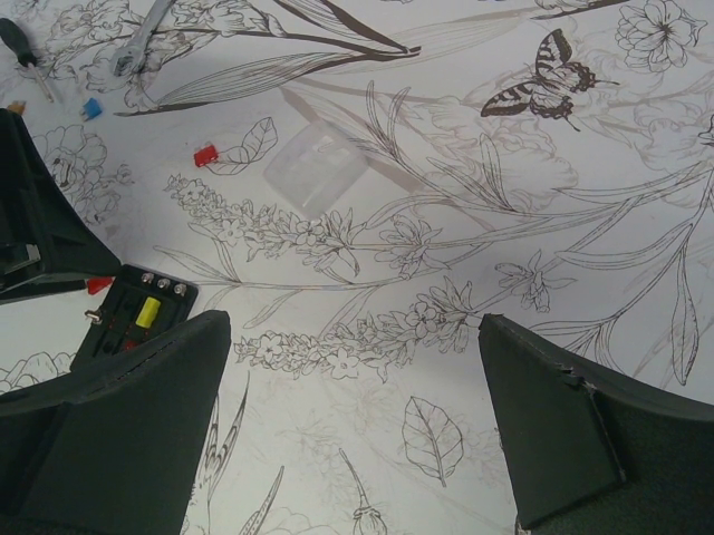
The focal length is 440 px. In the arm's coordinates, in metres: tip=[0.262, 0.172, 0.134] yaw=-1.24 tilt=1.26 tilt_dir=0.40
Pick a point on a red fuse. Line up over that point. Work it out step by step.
Red fuse: at (206, 155)
Going straight down, the gripper lands at: (396, 375)
Gap right in the picture ~ -0.148 m
Gap up in the picture ~ 0.177 m
Picture right, in the arm's axes = (cos(yaw), sin(yaw)) = (cos(-1.24), sin(-1.24)) = (0.325, -0.946)
Picture up, in the arm's axes = (-sin(yaw), cos(yaw)) = (0.946, 0.325)
Move = gap right * picture right + gap up * picture up = -0.148 * (0.325, -0.946) + 0.177 * (0.946, 0.325) = (0.119, 0.198) m
Target = tip + move = (0.262, 0.172) + (0.119, 0.198) = (0.381, 0.370) m
Distance to move = sqrt(0.119**2 + 0.198**2) = 0.231 m
Lined up before moving (within 0.02 m)? 0.231 >= 0.02, so no
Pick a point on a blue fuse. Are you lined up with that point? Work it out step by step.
Blue fuse: at (90, 110)
Going straight down, the gripper lands at: (396, 375)
Gap right in the picture ~ -0.273 m
Gap up in the picture ~ 0.243 m
Picture right, in the arm's axes = (cos(yaw), sin(yaw)) = (cos(-1.24), sin(-1.24)) = (0.325, -0.946)
Picture up, in the arm's axes = (-sin(yaw), cos(yaw)) = (0.946, 0.325)
Move = gap right * picture right + gap up * picture up = -0.273 * (0.325, -0.946) + 0.243 * (0.946, 0.325) = (0.141, 0.337) m
Target = tip + move = (0.262, 0.172) + (0.141, 0.337) = (0.403, 0.509) m
Distance to move = sqrt(0.141**2 + 0.337**2) = 0.365 m
Lined up (within 0.02 m)? 0.365 >= 0.02, so no
